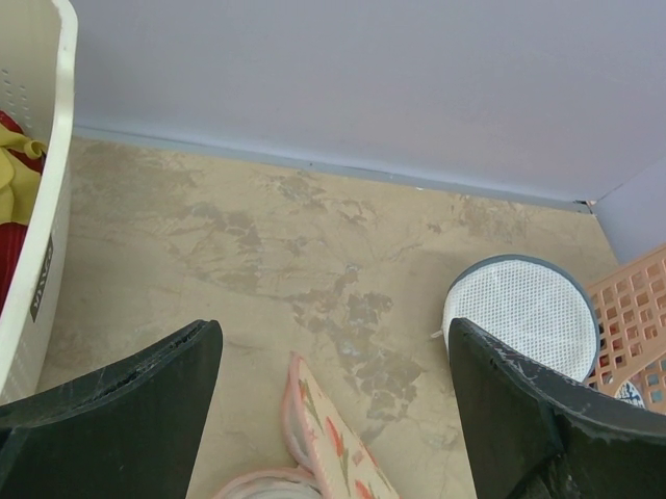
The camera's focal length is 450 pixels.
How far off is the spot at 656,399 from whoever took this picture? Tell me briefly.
50.0 centimetres, roughly.
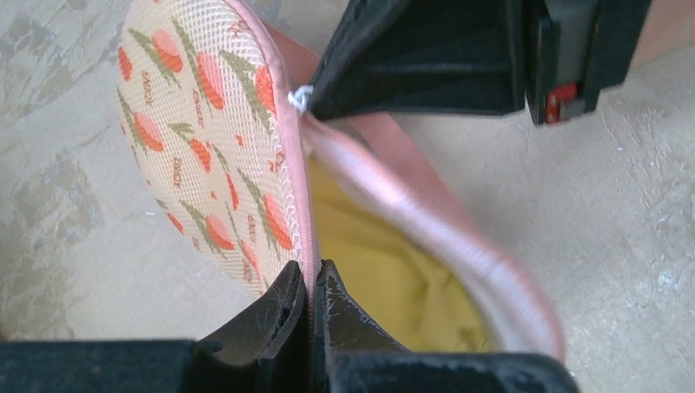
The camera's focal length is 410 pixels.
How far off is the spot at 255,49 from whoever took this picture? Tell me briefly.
17.4 centimetres, roughly.
